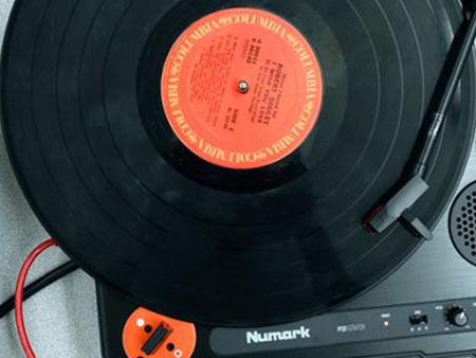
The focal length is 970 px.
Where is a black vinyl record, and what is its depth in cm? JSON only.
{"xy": [233, 85], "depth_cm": 60.0}
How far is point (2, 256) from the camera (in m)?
0.717
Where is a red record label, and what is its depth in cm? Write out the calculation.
Location: (241, 88)
Edges: (183, 32), (298, 145)
Size in the image = sqrt((298 - 183)^2 + (145 - 32)^2) = 161 px
Physical size ≈ 10.0 cm
Distance from the camera = focal length * physical size / size in the image = 970 * 10.0 / 161 = 60.2 cm
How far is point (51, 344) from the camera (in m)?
0.716
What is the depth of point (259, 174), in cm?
59.8
